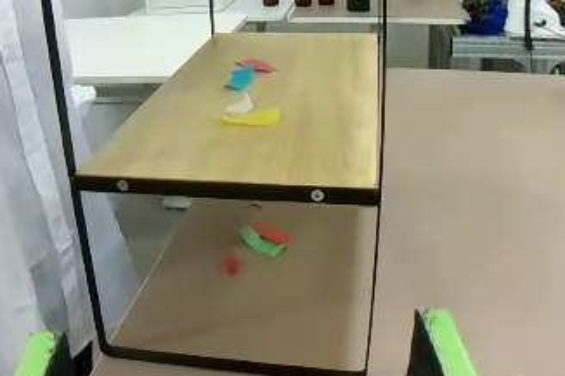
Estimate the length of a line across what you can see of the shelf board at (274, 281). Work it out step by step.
True span ≈ 20.6 cm
Edge pixels: (153, 269), (372, 291)
Span in the image = √((372 - 153)² + (291 - 269)²) = 220 px
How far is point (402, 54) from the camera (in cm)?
230.6
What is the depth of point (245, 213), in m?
0.677
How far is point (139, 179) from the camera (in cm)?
40.3
